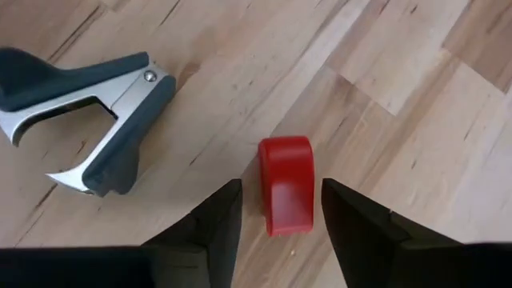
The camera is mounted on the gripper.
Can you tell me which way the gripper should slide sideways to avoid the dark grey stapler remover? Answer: right
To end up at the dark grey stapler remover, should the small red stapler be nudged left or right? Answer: left
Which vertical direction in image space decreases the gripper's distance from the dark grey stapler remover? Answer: up
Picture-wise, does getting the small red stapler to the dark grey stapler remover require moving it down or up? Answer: up
